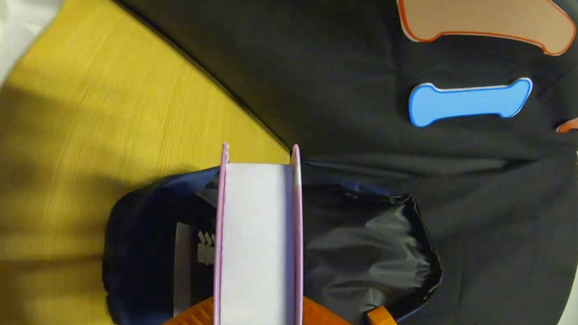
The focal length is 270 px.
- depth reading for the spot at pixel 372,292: 25.5 centimetres
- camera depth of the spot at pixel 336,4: 23.2 centimetres
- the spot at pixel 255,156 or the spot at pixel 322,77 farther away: the spot at pixel 255,156
